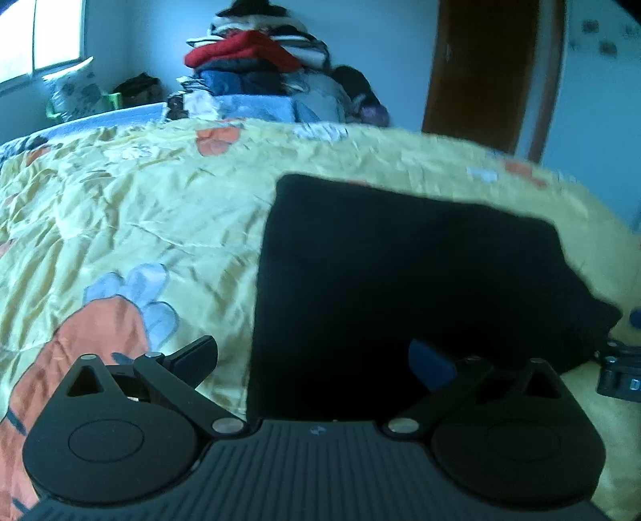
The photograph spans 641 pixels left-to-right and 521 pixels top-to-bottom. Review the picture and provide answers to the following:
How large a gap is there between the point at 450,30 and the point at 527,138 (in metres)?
1.07

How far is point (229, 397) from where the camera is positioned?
0.13 m

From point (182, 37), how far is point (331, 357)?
9.135 ft

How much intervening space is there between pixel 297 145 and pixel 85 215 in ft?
1.04

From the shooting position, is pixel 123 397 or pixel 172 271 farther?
pixel 172 271

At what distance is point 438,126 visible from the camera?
2.04m

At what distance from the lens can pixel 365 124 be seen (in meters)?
1.89

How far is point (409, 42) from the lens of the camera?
1698 mm

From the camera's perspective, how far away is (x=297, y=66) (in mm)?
1588

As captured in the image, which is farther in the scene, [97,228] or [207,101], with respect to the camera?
[207,101]

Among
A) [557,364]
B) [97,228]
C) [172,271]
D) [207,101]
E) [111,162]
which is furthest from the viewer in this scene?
[207,101]

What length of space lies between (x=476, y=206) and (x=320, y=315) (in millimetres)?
182

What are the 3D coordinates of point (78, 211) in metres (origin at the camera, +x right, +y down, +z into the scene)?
(-0.267, -0.065, 0.252)

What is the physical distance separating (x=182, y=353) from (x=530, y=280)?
0.23 metres

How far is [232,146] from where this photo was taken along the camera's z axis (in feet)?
1.38

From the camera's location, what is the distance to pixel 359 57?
182.8cm

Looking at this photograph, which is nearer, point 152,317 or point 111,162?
point 152,317

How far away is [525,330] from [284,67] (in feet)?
6.13

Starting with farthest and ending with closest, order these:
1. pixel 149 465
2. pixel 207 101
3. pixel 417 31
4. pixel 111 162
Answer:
pixel 417 31 > pixel 207 101 > pixel 111 162 > pixel 149 465

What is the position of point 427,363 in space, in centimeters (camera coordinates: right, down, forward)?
(4.7, 4.1, 11.7)

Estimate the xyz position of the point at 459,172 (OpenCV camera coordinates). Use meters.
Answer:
(0.216, -0.143, 0.396)

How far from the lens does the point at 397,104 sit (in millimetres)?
2031

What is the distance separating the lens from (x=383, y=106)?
6.655 ft
